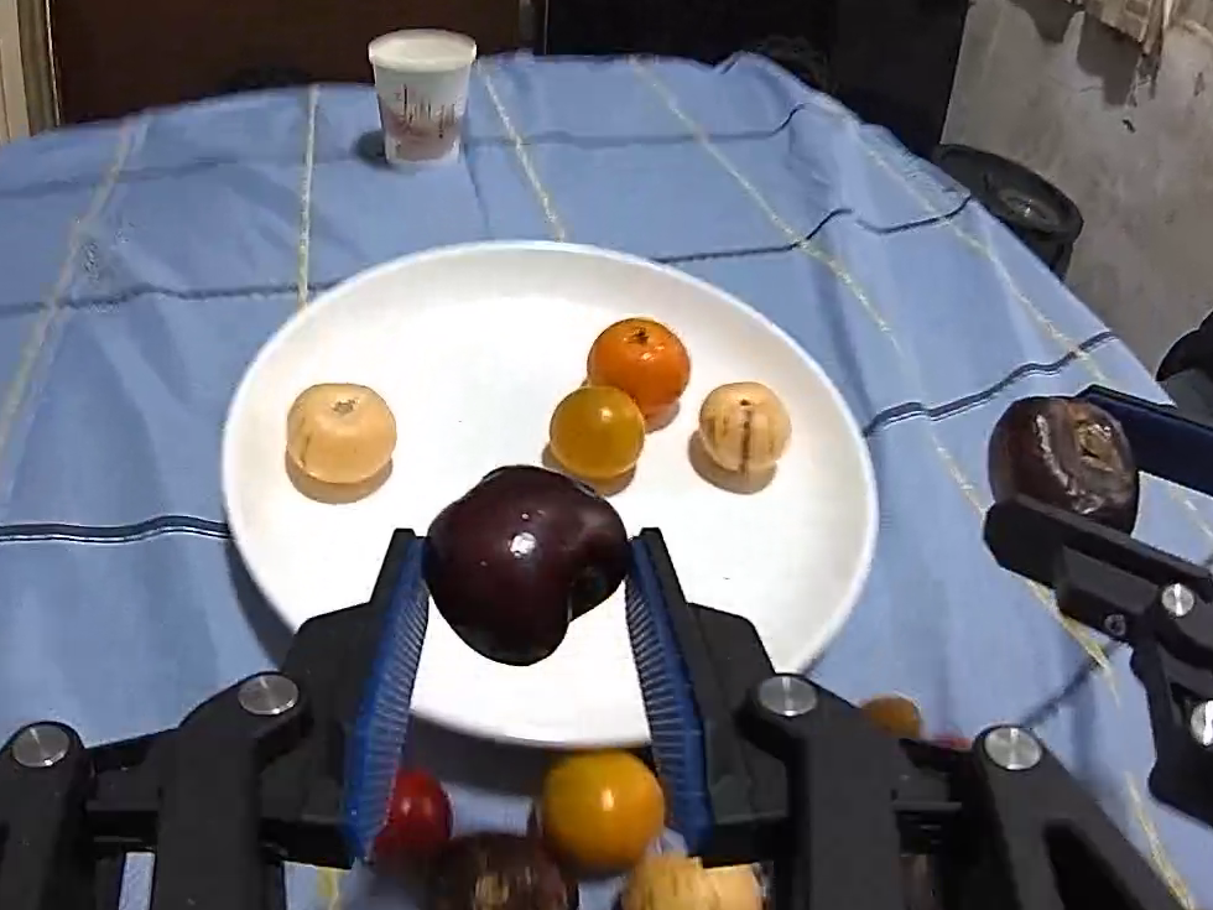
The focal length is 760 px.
Prompt: Seen from the camera, does the dark purple fruit at (522, 578) appear closer or farther than the white plate at (435, 317)?
Response: closer

Prompt: With respect to the dark purple fruit at (522, 578), where is the paper cup at (421, 97) in depth from the camera: closer or farther?
Response: farther

Prompt: Do you think the dark purple fruit at (522, 578) is too wide for the gripper fingers if they open to 2 inches? True or false?
Response: false

Prompt: Which way in the image, up or down, should the robot move the dark purple fruit at (522, 578) to put it at the paper cup at (421, 97)?
Response: up

Prompt: Toward the white plate at (435, 317), does the paper cup at (421, 97) need to move up or down in the image?
Response: down

